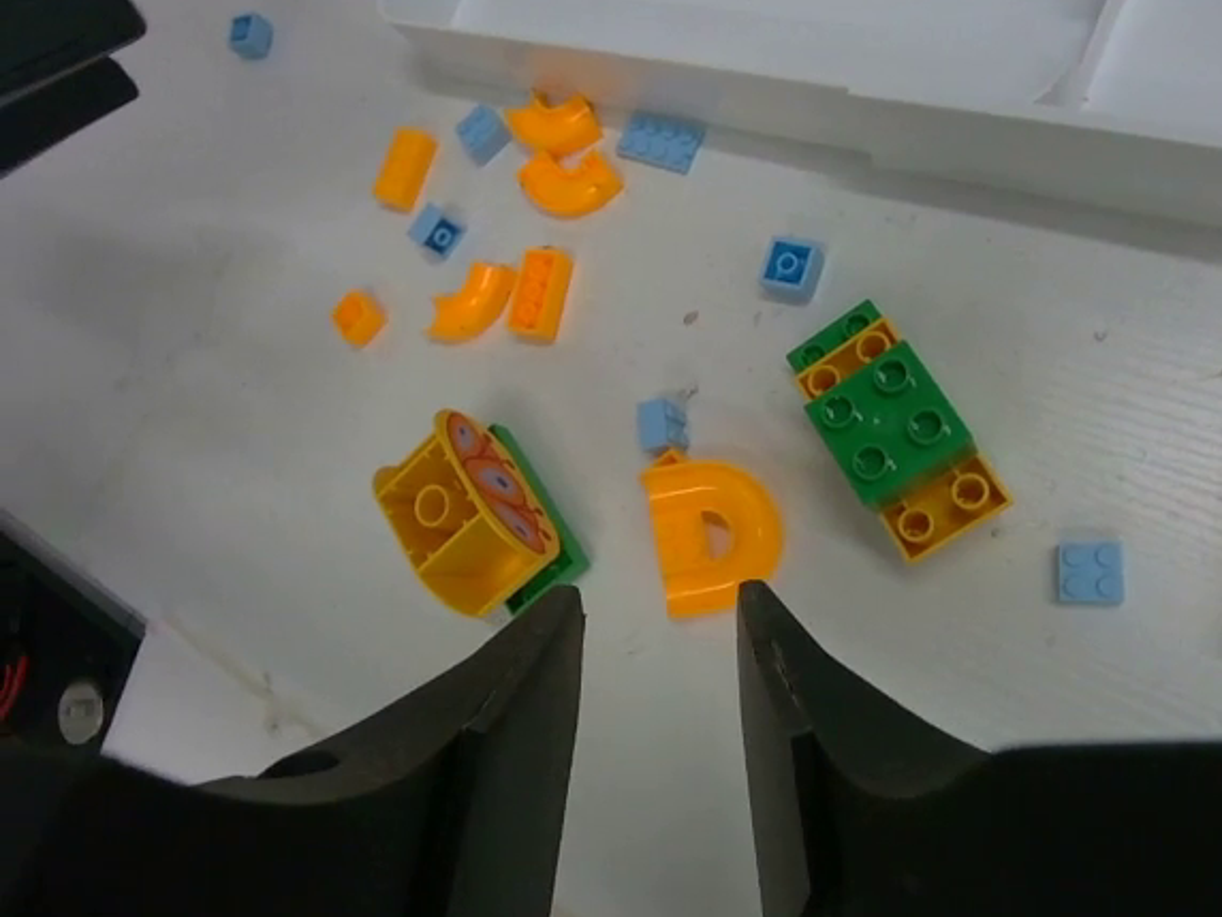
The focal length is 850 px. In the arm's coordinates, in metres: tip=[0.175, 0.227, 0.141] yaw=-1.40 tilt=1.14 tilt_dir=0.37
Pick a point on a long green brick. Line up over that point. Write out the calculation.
Long green brick: at (862, 315)
Spot straight below the gripper: (832, 633)
Gap right in the image: about 0.018 m
Gap up in the image: about 0.094 m
Image right, in the arm's axes = (cos(yaw), sin(yaw)) = (cos(-1.40), sin(-1.40)) = (0.170, -0.985)
Image up, in the arm's axes = (-sin(yaw), cos(yaw)) = (0.985, 0.170)
Move = gap right * image right + gap up * image up = 0.018 * (0.170, -0.985) + 0.094 * (0.985, 0.170) = (0.096, -0.002) m
New position = tip + move = (0.175, 0.227) + (0.096, -0.002) = (0.271, 0.225) m
Distance to move = sqrt(0.096^2 + (-0.002)^2) = 0.096 m
Lined up before the move (within 0.02 m)? 0.096 >= 0.02, so no
